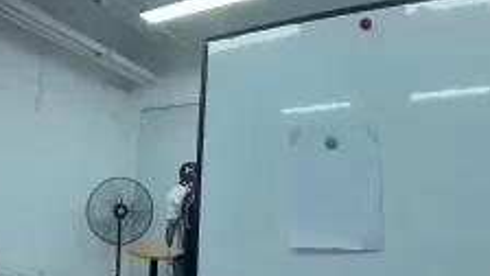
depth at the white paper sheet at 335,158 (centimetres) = 73.7
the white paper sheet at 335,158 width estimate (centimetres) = 20.9
